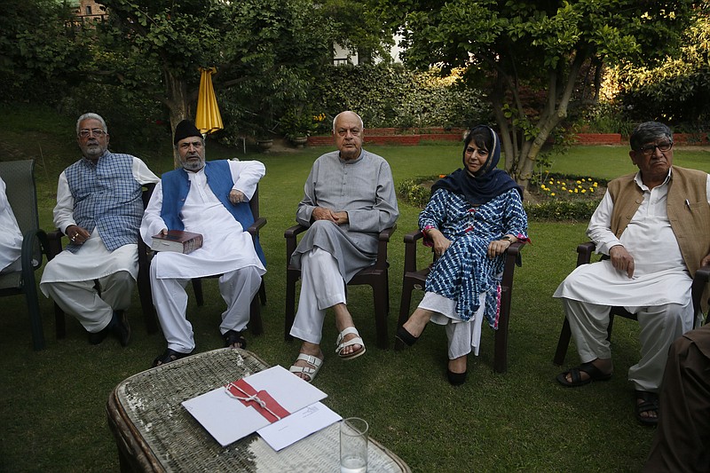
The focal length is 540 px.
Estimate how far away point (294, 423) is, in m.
1.842
